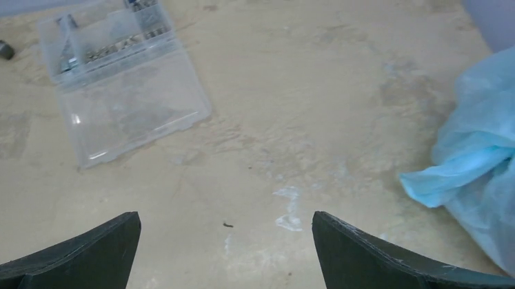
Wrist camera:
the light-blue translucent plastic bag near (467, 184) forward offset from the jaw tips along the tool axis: 4.7 inches
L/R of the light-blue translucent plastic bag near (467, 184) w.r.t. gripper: Right
